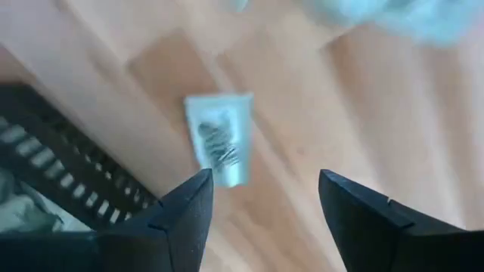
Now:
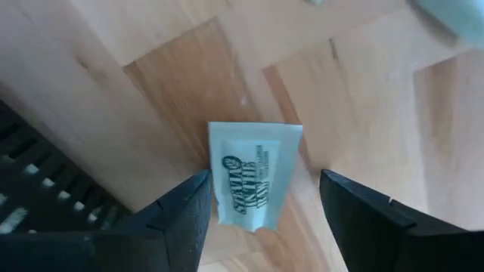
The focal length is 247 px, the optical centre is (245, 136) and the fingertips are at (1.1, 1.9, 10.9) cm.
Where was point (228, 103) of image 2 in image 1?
[195, 82]
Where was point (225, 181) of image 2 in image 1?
[203, 145]
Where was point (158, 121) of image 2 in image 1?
[148, 102]
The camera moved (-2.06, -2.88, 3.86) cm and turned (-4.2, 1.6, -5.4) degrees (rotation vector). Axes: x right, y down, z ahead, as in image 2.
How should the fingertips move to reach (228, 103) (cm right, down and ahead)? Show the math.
Match in image 1: (195, 82)
Lens distortion: small
With the camera's turn undone = (195, 82) rotated by (4.2, -1.6, 5.4) degrees = (193, 57)
Disparity in y = 57 − 103 = -46 px
Pixels from centre = 57 − 136 = -79 px
Depth = (focal length × move down − pixels from centre × move ahead) / disparity = (247 × (-2.88) − (-79) × 3.86) / (-46) = (-711.36 − (-304.94)) / (-46) = -406.42 / (-46) = 8.8 cm
Right of the camera = (x − centre x) × depth / focal length = (228 − 245) × 8.8 / 247 = -0.6 cm
Down from the camera = (y − centre y) × depth / focal length = (103 − 136) × 8.8 / 247 = -1.2 cm
From the fingertips = (right, down, depth) − fingertips = (-0.6, -1.2, 8.8) − (1.1, 1.9, 10.9) = (-1.7, -3.1, -2.1) cm
Between the fingers? no
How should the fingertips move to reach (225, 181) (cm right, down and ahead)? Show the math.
Match in image 1: (203, 145)
Lens distortion: small
With the camera's turn undone = (203, 145) rotated by (4.2, -1.6, 5.4) degrees = (196, 123)
Disparity in y = 123 − 181 = -58 px
Pixels from centre = 123 − 136 = -13 px
Depth = (focal length × move down − pixels from centre × move ahead) / disparity = (247 × (-2.88) − (-13) × 3.86) / (-58) = (-711.36 − (-50.18)) / (-58) = -661.18 / (-58) = 11.4 cm
Right of the camera = (x − centre x) × depth / focal length = (225 − 245) × 11.4 / 247 = -0.9 cm
Down from the camera = (y − centre y) × depth / focal length = (181 − 136) × 11.4 / 247 = 2.1 cm
From the fingertips = (right, down, depth) − fingertips = (-0.9, 2.1, 11.4) − (1.1, 1.9, 10.9) = (-2.0, 0.2, 0.5) cm
Between the fingers? maybe
